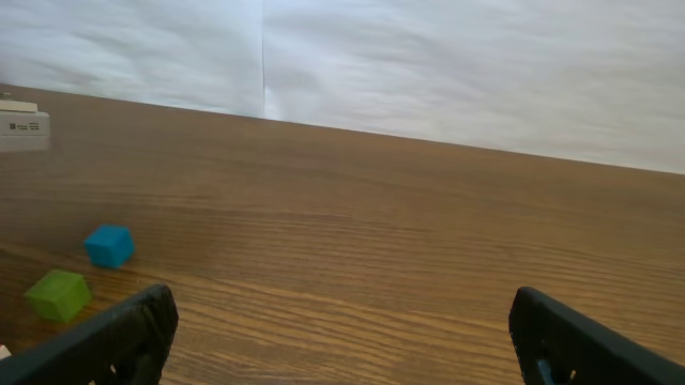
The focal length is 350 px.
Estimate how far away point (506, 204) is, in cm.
46.8
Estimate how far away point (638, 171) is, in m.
0.587
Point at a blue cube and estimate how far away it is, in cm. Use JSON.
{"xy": [109, 246], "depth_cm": 31.2}
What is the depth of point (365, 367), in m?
0.259
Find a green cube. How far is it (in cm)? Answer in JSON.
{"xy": [60, 294], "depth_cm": 25.9}
